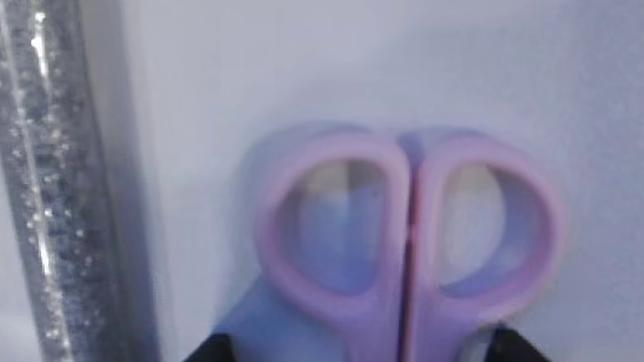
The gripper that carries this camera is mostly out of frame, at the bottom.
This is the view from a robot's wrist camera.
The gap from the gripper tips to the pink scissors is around 1.3 centimeters.
